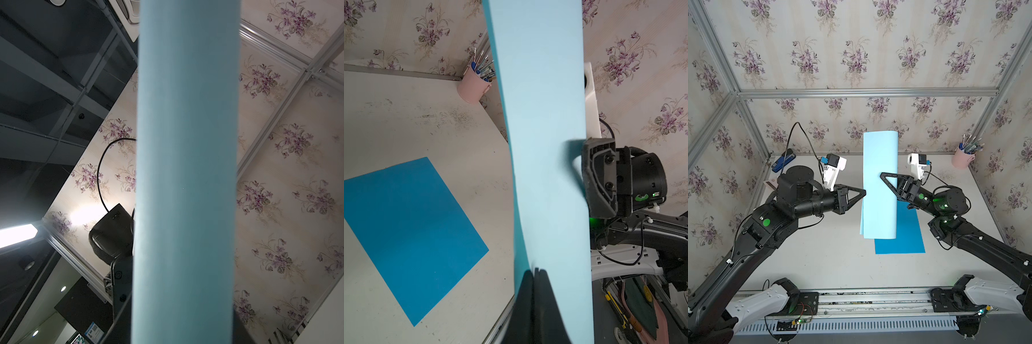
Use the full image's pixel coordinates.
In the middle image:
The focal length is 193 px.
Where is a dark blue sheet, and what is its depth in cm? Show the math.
Pixel: (407, 232)
Edge pixels: (376, 171), (451, 289)
Size in the image = sqrt((451 - 376)^2 + (289 - 171)^2) = 140 px
Real size: about 29.9 cm
Depth = focal length * real size / size in the image = 193 * 29.9 / 140 = 41.2 cm
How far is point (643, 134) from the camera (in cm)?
64.5
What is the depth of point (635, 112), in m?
0.641
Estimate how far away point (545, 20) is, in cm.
8.7
